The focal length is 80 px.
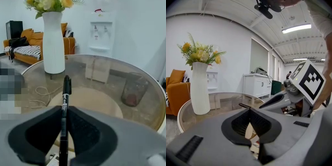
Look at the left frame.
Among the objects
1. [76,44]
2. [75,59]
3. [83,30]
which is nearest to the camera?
[75,59]

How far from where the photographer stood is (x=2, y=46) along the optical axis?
69.39 inches

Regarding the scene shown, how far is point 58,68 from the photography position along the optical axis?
332 mm

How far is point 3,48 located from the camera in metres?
1.816

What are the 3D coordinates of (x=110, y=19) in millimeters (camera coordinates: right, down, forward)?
(319, -651, 728)

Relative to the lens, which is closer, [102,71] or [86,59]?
[102,71]

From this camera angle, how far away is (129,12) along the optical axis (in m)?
0.815

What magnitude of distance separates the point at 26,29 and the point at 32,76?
94.32 inches

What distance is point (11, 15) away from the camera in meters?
1.552

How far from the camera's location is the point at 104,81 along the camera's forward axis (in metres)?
0.335

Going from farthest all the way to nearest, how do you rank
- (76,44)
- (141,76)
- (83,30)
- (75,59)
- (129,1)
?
(76,44), (83,30), (129,1), (75,59), (141,76)

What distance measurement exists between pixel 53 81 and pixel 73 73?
0.332ft

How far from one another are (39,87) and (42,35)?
1.568m

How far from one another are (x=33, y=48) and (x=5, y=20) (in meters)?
2.130

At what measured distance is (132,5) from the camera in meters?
0.750

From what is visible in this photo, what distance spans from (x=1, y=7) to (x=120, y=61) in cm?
350.6

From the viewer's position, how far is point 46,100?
0.741 ft

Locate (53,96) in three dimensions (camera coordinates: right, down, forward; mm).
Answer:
(-84, 42, 240)

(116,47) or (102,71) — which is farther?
(116,47)

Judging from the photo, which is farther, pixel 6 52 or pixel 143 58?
pixel 6 52

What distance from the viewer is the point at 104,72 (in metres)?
0.400

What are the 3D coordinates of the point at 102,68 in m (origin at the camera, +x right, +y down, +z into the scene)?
(0.103, -0.074, 0.433)

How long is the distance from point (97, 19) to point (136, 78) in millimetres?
788
